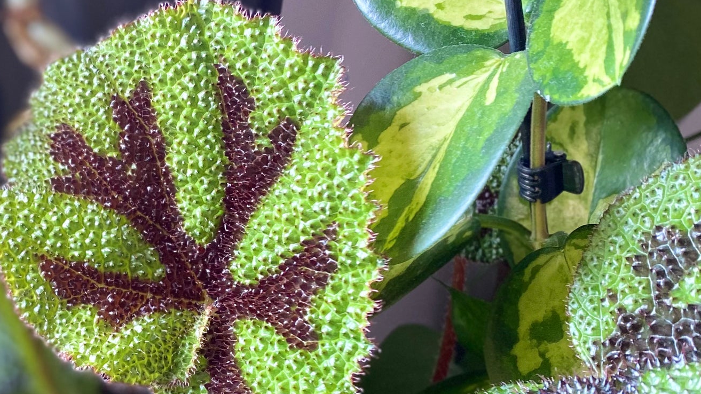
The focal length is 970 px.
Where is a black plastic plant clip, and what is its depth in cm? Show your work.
Position in the image: (550, 178)
Endpoints: (518, 184), (581, 171)
Span in the image = sqrt((581 - 518)^2 + (184 - 171)^2) = 64 px
Actual span ≈ 1.6 cm
Distance = focal length * actual span / span in the image = 970 * 1.6 / 64 = 24.2 cm
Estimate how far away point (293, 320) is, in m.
0.209
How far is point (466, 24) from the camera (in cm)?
24.2
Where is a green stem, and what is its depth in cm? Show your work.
Position in the image: (538, 162)
Endpoints: (538, 94), (538, 247)
Span in the image = 247 - 94 = 153 px
Actual span ≈ 3.6 cm
Distance = focal length * actual span / span in the image = 970 * 3.6 / 153 = 22.8 cm
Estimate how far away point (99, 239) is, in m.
0.223
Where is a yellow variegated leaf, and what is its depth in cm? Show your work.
Position in the image: (437, 141)
Endpoints: (383, 252), (483, 48)
Span in the image = sqrt((483 - 383)^2 + (252 - 48)^2) = 227 px
Actual span ≈ 5.0 cm
Distance = focal length * actual span / span in the image = 970 * 5.0 / 227 = 21.4 cm
